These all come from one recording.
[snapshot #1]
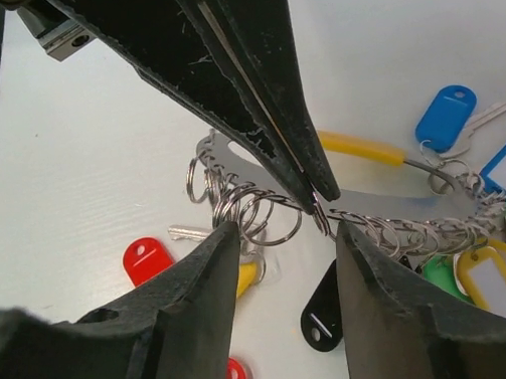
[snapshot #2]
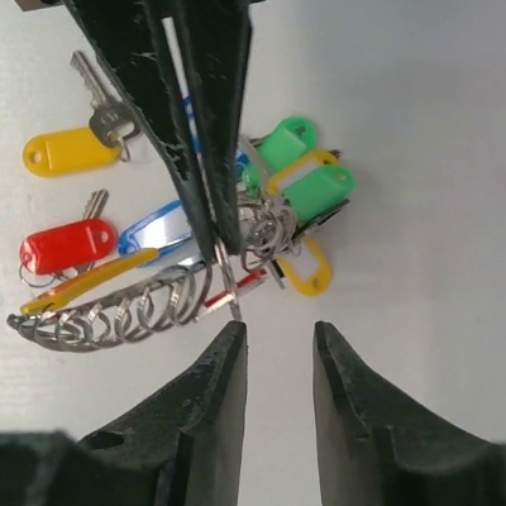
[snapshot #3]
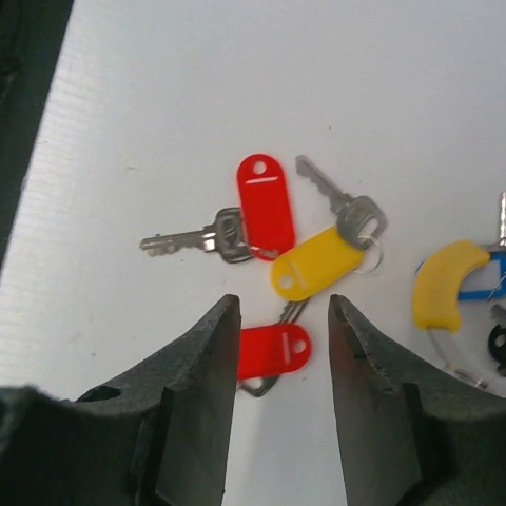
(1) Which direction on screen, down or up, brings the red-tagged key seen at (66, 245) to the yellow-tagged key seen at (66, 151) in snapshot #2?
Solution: up
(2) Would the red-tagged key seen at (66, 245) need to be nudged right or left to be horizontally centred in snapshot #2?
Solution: right
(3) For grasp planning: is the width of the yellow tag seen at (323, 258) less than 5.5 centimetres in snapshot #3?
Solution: yes
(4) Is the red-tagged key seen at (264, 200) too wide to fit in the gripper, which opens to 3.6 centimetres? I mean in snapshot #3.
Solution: no
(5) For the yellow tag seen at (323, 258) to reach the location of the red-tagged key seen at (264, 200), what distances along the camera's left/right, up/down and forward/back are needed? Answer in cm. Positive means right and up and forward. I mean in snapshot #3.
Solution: -2.7, +2.6, -0.2
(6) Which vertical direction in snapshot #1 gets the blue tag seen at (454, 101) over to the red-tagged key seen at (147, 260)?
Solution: down
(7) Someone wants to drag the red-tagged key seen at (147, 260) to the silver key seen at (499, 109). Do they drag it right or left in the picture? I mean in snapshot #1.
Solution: right
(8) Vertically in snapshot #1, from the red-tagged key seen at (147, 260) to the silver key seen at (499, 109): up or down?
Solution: up
